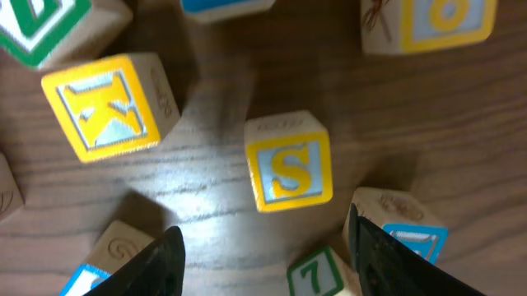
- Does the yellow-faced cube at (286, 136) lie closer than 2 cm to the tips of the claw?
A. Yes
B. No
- B
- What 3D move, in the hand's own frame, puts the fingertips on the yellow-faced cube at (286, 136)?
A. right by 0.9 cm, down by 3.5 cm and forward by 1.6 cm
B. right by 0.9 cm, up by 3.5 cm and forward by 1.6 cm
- B
